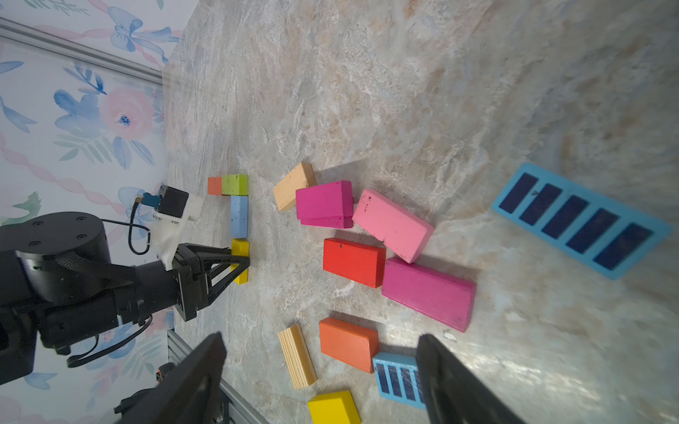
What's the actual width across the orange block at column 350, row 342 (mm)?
34 millimeters
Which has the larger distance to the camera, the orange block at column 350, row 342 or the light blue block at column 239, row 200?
The light blue block
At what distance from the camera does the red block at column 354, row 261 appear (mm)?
212 millimeters
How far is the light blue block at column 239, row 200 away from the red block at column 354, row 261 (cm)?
22.1 centimeters
